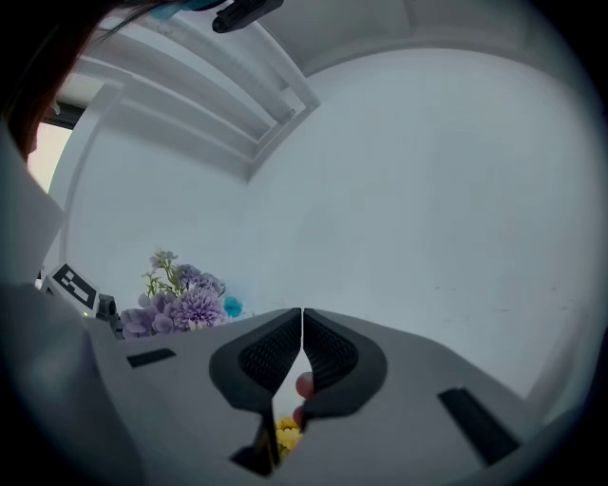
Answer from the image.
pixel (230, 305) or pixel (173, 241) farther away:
pixel (230, 305)
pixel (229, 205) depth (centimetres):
82.3
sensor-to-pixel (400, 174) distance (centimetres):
42.8
